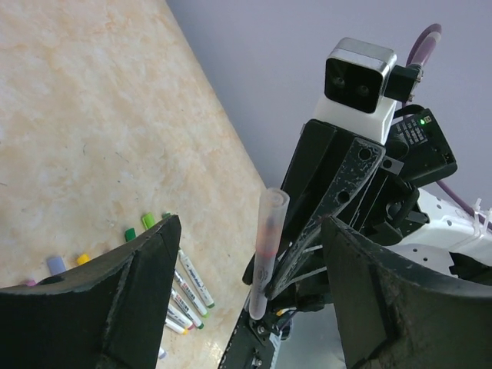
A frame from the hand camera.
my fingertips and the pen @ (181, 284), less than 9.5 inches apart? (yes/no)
no
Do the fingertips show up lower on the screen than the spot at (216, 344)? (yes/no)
no
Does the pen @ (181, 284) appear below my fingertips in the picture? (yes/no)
yes
